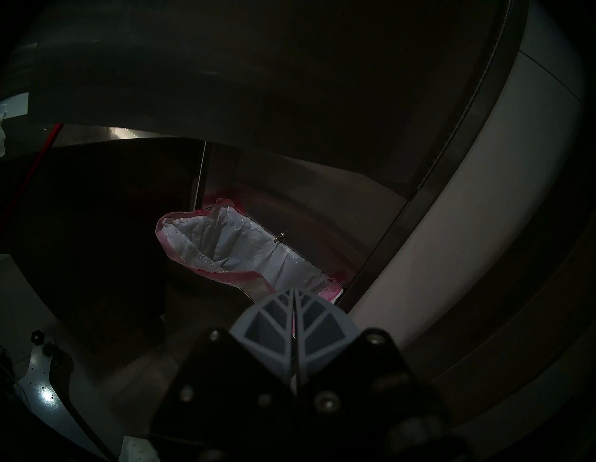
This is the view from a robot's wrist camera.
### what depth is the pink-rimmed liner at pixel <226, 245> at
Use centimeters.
It's about 62 cm away.

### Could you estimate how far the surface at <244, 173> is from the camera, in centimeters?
55 cm.

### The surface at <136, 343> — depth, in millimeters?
I'd say 766 mm.

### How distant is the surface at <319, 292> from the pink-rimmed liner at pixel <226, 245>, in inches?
Roughly 11 in.

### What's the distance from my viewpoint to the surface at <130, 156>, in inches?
Approximately 15 in.

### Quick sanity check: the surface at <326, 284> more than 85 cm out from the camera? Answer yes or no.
No

